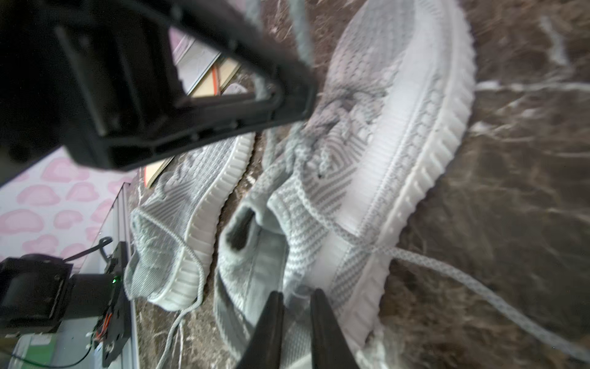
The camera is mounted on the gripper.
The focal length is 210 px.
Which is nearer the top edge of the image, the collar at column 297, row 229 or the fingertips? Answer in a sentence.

The collar at column 297, row 229 is closer to the top edge than the fingertips.

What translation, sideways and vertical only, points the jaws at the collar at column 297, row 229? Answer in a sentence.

Shift 0.1 centimeters right and 2.9 centimeters up.

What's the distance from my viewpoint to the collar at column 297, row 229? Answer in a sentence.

It's 9.4 centimeters away.

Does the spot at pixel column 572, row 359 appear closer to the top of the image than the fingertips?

No.

